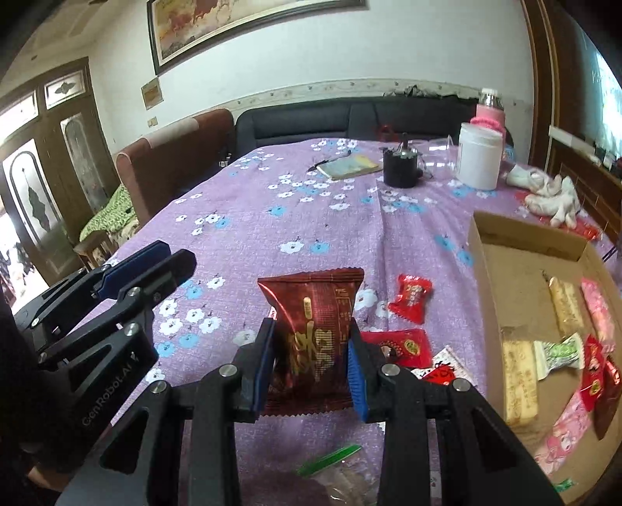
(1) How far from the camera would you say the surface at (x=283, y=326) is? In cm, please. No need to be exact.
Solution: 10 centimetres
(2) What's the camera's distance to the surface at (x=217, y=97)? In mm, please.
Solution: 1531 millimetres
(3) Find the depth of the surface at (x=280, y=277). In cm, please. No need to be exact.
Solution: 11 centimetres
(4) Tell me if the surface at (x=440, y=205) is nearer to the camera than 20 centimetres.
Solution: no
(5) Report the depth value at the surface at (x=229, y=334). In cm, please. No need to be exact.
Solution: 19 centimetres
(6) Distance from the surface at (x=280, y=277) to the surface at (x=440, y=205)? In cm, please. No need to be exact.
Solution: 28 centimetres
